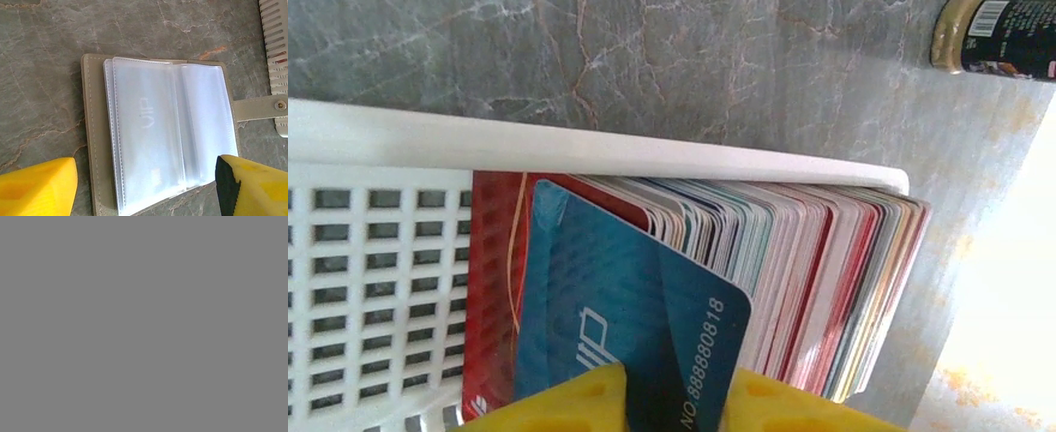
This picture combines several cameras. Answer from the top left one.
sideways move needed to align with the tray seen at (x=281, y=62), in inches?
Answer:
My estimate is 6.6in to the right.
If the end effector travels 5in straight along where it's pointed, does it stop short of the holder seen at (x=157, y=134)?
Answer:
no
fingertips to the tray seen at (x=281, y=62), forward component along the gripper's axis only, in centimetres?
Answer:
Around 20.2cm forward.
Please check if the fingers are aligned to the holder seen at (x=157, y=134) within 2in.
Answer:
yes
